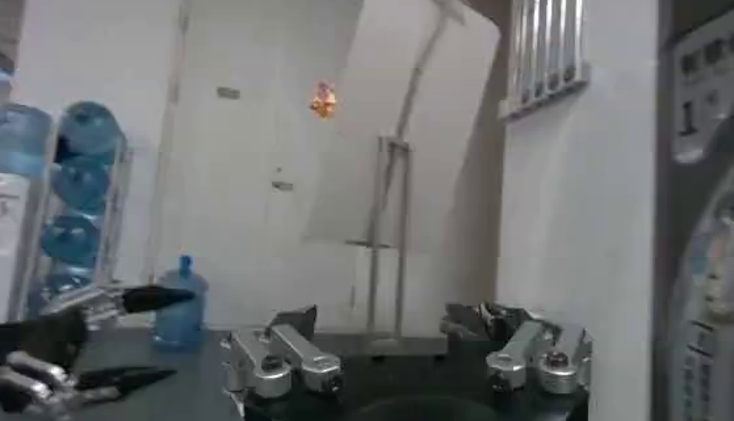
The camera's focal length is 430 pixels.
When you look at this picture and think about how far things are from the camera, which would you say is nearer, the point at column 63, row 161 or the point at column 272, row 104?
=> It's the point at column 63, row 161.
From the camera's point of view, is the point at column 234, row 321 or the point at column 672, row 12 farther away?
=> Farther: the point at column 234, row 321
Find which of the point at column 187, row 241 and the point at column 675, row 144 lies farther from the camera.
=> That's the point at column 187, row 241.
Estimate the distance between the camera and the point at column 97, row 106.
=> Somewhere near 248cm.
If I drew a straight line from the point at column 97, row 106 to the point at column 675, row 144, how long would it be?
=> Approximately 283cm.
